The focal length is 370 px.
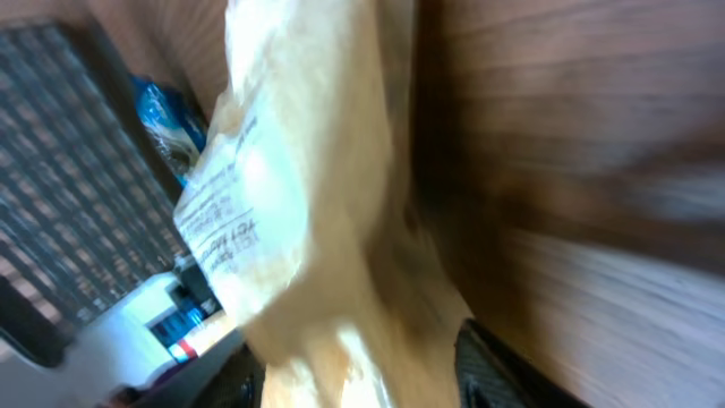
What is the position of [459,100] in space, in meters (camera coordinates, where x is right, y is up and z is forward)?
(0.026, 0.026, 0.095)

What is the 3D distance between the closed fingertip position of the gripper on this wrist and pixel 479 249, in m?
0.051

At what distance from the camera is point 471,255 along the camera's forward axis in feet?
0.409

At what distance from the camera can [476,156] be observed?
100 millimetres

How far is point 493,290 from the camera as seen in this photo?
4.94 inches

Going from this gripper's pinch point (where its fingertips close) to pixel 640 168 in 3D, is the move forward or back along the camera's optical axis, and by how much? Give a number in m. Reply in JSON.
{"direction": "back", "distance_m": 0.025}

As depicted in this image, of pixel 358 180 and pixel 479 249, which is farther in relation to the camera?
pixel 479 249

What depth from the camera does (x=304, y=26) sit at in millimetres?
88

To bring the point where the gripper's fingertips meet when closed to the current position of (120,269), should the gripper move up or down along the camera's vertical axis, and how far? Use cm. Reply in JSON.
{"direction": "down", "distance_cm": 6.1}

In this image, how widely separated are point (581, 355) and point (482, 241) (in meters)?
0.043

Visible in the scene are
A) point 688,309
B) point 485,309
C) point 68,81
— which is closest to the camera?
point 688,309

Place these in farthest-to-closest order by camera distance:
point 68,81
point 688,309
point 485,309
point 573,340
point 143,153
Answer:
point 143,153 > point 68,81 > point 485,309 > point 573,340 > point 688,309

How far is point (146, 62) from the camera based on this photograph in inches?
14.51

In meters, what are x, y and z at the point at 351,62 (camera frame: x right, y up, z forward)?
(-0.002, 0.033, 0.086)

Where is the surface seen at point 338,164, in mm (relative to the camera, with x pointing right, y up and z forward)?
(-5, 9, 88)

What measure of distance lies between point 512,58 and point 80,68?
0.540 meters

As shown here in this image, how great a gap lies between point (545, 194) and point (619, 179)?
17mm

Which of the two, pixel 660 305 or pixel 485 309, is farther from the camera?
pixel 485 309

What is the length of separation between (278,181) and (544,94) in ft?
0.201

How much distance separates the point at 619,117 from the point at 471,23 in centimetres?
3.6

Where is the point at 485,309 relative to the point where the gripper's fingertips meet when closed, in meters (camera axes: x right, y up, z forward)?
(0.047, -0.005, 0.040)

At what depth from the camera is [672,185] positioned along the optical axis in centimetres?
6.7

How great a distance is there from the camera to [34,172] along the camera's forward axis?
438 millimetres

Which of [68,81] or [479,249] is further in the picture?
[68,81]

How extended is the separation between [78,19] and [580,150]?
1.927 feet

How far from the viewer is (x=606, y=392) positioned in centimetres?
10.8

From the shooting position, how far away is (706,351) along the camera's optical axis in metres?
0.079
